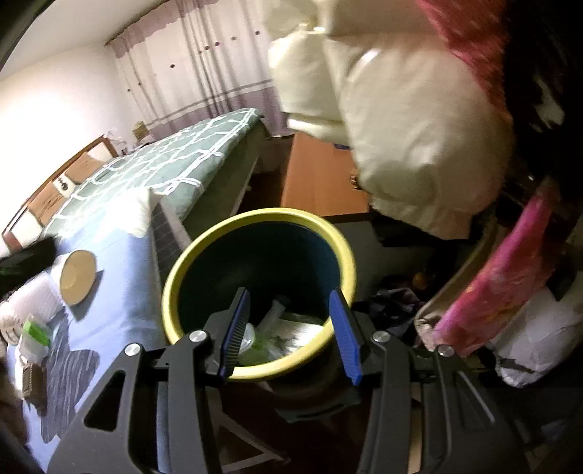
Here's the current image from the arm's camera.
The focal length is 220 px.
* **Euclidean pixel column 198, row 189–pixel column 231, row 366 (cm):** 90.2
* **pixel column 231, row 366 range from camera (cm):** 7.0
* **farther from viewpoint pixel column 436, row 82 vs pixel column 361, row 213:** pixel column 361, row 213
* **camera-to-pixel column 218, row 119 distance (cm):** 169.5
